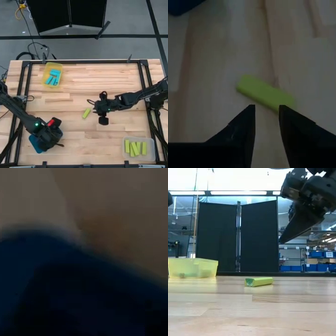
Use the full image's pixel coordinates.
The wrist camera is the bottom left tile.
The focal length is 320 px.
Find the real distance, not the image one, between the blue tray at x=46, y=294 and point x=12, y=240.
a. 33 millimetres b. 60 millimetres
a.
I want to know how far point x=14, y=314 is from the camera.
a. 163 millimetres b. 358 millimetres
a.
Report the depth value at the blue tray at x=46, y=294.
a. 89 millimetres b. 579 millimetres c. 166 millimetres d. 310 millimetres
c.
What's the distance to point x=12, y=240 from the camera position?
a. 165 millimetres b. 84 millimetres
a.
Let me check the distance from point x=115, y=209 to point x=164, y=237.
a. 14 millimetres b. 28 millimetres c. 4 millimetres d. 7 millimetres
b.
